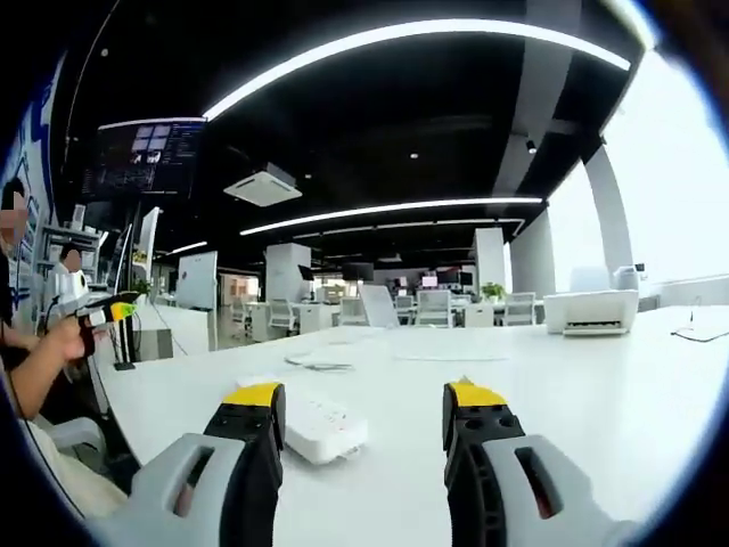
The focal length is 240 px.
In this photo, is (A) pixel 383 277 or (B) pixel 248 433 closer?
(B) pixel 248 433

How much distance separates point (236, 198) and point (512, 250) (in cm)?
675.7

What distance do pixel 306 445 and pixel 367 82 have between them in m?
2.507

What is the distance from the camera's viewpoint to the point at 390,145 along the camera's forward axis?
272.3 cm

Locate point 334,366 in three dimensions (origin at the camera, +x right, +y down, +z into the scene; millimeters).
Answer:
(-68, 201, 517)

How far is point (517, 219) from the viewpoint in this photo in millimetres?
4662

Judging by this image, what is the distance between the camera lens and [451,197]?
4.065 metres

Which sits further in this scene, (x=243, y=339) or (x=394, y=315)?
(x=243, y=339)

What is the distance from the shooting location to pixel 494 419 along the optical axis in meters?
0.069

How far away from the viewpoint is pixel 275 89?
166.2 centimetres

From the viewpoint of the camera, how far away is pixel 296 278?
211.48 inches

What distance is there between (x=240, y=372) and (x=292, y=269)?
5.126 m

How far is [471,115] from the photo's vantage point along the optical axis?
2.016 m

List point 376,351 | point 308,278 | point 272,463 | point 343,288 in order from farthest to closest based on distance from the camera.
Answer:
point 343,288, point 308,278, point 376,351, point 272,463

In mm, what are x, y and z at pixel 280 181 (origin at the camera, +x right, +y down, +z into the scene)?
(-1160, -1337, 3021)

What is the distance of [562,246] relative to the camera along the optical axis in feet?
10.004

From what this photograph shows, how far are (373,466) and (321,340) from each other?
2.415 feet

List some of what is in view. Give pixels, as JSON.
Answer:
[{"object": "cable", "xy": [319, 366]}, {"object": "table", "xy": [592, 386]}]
